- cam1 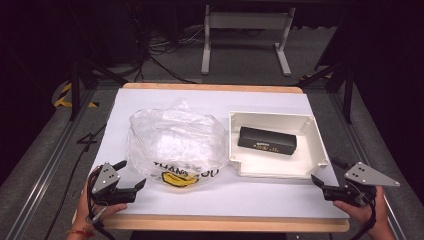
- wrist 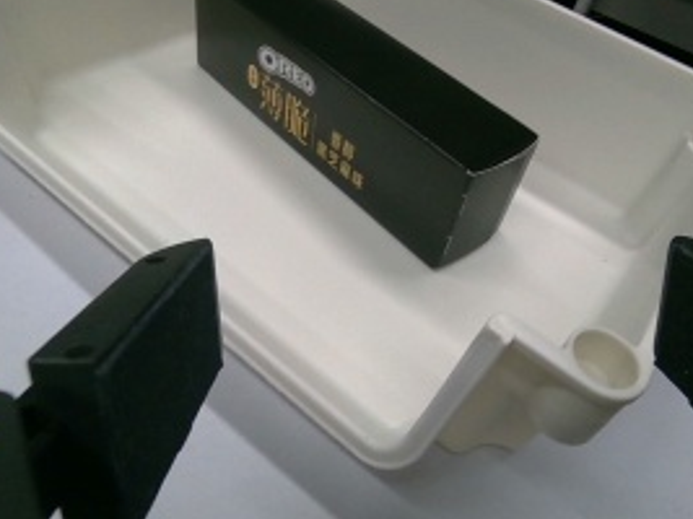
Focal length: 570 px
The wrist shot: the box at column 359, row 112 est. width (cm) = 6.9
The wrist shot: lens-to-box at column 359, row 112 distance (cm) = 23.5
